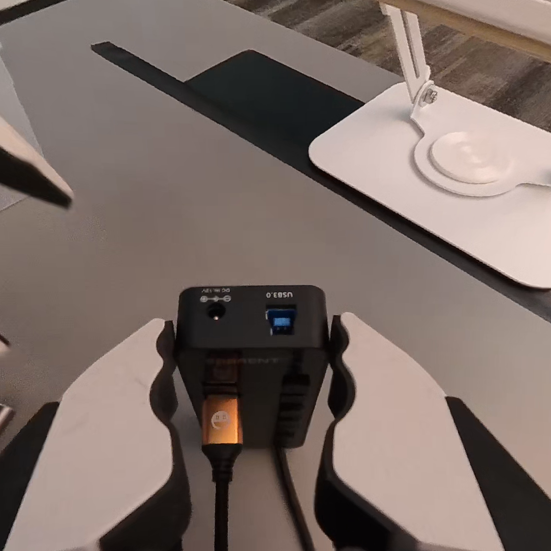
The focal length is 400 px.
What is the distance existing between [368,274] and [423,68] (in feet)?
0.629

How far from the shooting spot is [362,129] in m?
0.386

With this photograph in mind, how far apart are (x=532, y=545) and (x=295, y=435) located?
0.126 m

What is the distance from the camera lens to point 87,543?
0.178ft

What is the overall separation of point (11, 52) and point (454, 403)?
0.598 m

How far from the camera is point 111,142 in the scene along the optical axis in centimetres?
38.3

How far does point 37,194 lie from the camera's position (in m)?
0.145

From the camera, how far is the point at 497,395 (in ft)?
0.744

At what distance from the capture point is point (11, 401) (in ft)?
0.725

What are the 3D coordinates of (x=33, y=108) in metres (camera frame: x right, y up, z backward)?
(-0.243, 0.160, -0.419)

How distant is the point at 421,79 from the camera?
0.371m

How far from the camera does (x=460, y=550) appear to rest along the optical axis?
5.6 centimetres

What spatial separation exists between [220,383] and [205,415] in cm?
1.5

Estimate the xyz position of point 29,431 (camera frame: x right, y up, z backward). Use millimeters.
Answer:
(-52, -33, -76)

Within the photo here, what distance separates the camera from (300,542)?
0.175 metres

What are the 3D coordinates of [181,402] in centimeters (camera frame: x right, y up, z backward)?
(-5.6, -7.7, -22.2)
